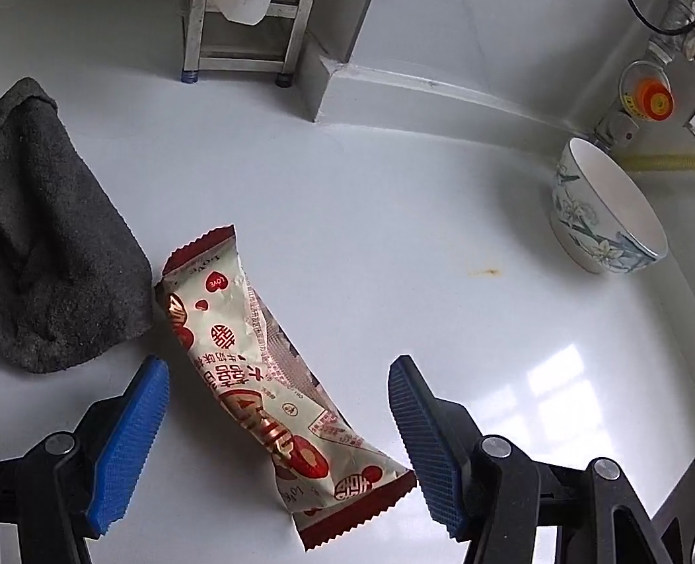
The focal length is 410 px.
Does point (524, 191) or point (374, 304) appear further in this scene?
point (524, 191)

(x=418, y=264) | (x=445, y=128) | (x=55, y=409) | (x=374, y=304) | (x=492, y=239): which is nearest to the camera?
(x=55, y=409)

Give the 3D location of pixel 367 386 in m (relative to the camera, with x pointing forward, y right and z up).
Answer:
(0.168, 0.009, -0.044)

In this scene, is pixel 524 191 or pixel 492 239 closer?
pixel 492 239

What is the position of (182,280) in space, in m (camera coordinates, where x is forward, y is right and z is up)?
(0.130, -0.056, 0.000)

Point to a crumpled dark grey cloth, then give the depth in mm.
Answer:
(32, 243), 121 mm

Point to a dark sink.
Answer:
[685,533]

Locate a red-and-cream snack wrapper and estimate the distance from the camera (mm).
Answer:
[256, 368], 130 mm

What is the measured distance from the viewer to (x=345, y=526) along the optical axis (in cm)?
11.6

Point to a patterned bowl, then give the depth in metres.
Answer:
[599, 215], 0.234 metres

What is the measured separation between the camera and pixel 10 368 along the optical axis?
11.2 centimetres

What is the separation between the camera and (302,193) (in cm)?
21.6

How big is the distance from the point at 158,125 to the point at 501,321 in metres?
0.23

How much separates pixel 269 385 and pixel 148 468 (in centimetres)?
5.3

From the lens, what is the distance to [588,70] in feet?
0.98

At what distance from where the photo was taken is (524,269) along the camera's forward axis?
25.1 cm

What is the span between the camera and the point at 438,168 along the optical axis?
0.913 feet

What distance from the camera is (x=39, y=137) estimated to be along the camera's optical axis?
0.11 m

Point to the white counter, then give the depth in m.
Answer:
(507, 348), 0.208 m

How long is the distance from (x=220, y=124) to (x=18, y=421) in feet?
0.64

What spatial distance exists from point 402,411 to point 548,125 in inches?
13.23

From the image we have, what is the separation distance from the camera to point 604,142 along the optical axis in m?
0.32
